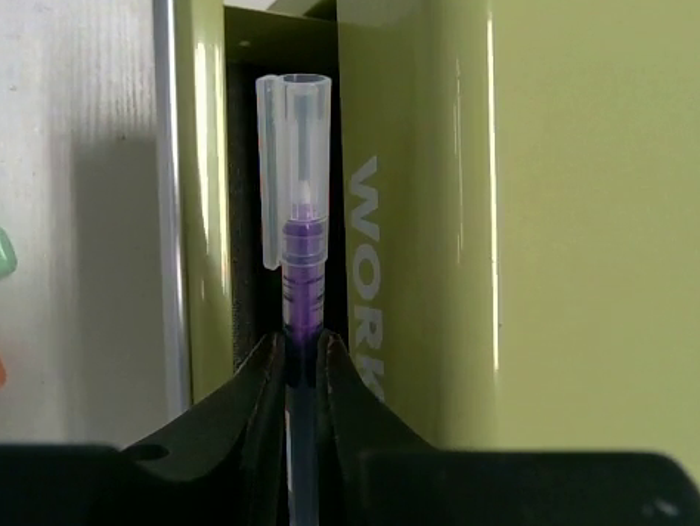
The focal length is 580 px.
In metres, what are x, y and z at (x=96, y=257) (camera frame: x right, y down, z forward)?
(-0.130, -0.003, 0.291)

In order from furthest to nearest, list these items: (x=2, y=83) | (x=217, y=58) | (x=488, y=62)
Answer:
(x=2, y=83)
(x=217, y=58)
(x=488, y=62)

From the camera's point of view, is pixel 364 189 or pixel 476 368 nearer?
pixel 476 368

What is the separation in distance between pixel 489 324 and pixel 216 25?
120mm

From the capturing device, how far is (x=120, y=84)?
0.29 meters

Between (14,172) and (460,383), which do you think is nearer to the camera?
(460,383)

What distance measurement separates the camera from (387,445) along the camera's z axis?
0.266 feet

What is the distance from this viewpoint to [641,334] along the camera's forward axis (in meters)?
0.18

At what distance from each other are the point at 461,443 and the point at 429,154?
0.08 meters

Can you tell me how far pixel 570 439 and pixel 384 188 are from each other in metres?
0.09

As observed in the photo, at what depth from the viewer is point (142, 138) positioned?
300 millimetres

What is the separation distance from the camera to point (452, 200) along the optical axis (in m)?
0.15

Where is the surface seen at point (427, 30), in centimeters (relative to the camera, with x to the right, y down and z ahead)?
(2.0, -6.0, 15.2)

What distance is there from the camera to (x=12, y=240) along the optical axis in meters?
0.27

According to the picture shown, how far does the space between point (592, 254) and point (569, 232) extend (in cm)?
1.2

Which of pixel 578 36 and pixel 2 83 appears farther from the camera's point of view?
pixel 2 83

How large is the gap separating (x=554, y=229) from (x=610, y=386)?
52 mm

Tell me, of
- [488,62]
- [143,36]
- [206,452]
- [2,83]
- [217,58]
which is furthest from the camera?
[143,36]

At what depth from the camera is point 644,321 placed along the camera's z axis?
0.18m

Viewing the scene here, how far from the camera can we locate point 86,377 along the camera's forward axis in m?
0.29

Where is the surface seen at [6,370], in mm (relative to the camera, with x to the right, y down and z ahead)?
(-167, 52, 272)

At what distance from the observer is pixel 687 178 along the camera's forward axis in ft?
0.62

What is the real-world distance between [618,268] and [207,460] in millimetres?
143
